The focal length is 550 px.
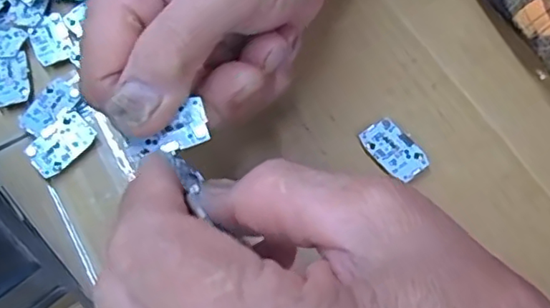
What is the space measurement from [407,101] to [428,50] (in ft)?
0.101

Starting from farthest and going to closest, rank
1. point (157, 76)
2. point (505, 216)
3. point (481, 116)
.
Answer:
point (481, 116) > point (505, 216) > point (157, 76)

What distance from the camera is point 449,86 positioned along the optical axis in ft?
0.873

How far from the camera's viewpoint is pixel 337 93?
0.876 ft

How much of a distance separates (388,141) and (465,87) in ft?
0.166

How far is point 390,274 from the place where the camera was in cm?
12.2

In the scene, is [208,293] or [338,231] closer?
[208,293]

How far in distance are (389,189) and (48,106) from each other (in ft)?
0.589

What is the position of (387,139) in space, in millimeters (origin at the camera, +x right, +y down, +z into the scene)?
(50, -6, 249)

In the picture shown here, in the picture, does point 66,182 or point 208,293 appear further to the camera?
point 66,182

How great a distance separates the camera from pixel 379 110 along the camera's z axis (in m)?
0.261

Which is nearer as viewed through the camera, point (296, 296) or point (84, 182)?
point (296, 296)

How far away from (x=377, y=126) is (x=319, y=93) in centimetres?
3.4

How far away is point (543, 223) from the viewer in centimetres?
23.5

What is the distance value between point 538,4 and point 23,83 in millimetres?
234

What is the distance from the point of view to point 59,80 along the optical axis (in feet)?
0.861

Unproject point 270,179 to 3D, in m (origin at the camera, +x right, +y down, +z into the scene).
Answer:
(-0.001, 0.007, 0.154)

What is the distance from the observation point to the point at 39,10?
0.277 m

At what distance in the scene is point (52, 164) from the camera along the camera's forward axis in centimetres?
24.3

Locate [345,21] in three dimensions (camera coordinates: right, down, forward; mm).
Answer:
(36, -67, 284)

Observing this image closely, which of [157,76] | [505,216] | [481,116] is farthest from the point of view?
[481,116]

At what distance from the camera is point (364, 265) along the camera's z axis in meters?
0.132

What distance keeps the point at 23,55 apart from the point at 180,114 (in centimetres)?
12.2
